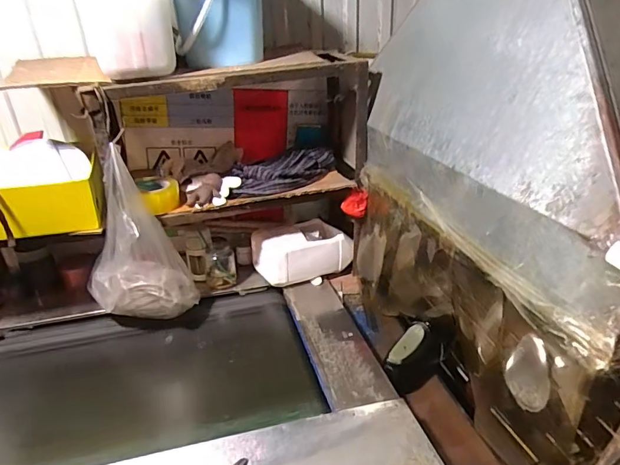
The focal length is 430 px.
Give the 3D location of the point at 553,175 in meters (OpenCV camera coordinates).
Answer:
(0.319, -0.074, 0.564)

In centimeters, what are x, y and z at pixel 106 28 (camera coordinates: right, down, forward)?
(-44.9, -45.1, 95.2)

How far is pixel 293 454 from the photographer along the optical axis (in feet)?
2.304

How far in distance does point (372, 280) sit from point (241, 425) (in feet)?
1.789

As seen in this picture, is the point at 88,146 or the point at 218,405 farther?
the point at 88,146

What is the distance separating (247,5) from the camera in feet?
3.019

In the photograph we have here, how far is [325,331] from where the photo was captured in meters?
1.010

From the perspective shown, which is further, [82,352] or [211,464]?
[82,352]

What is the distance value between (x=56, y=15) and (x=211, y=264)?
2.259 ft

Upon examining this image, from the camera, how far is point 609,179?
497mm

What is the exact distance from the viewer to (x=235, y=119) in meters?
1.188

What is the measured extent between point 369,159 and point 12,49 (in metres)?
0.911

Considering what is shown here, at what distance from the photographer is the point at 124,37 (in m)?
0.943

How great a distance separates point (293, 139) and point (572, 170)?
87.4 cm

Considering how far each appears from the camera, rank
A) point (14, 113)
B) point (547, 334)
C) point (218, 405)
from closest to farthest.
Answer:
point (547, 334)
point (218, 405)
point (14, 113)

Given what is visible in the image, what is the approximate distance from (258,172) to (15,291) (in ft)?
2.273

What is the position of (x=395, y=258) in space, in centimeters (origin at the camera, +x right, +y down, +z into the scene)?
(22.4, 6.9, 112.9)

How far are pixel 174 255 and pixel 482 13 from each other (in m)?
0.816

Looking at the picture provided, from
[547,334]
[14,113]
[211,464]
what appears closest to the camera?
[547,334]

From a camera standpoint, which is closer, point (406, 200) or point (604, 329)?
point (604, 329)

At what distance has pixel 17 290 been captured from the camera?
1.106 meters

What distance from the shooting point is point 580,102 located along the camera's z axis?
0.544 m

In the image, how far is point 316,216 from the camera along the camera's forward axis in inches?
53.05
